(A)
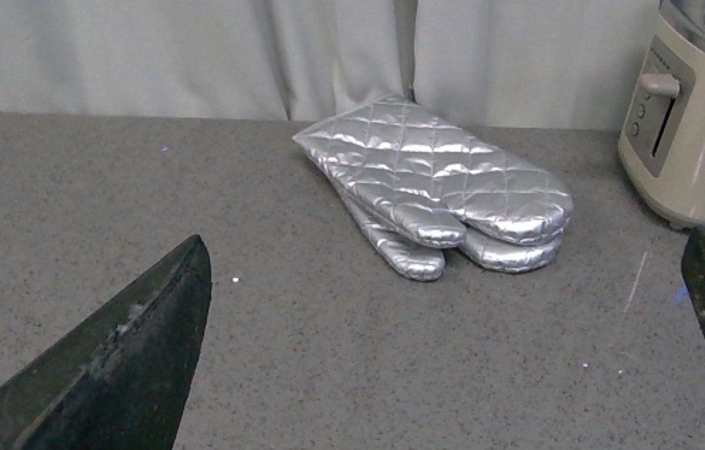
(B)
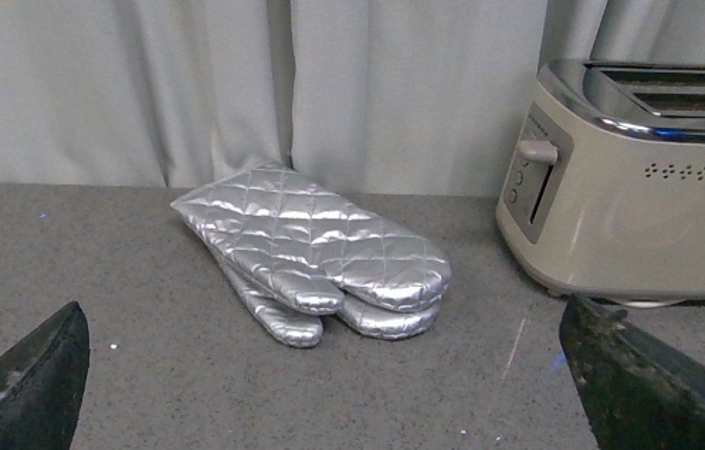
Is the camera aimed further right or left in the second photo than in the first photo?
right
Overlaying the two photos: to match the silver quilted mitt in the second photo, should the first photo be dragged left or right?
left
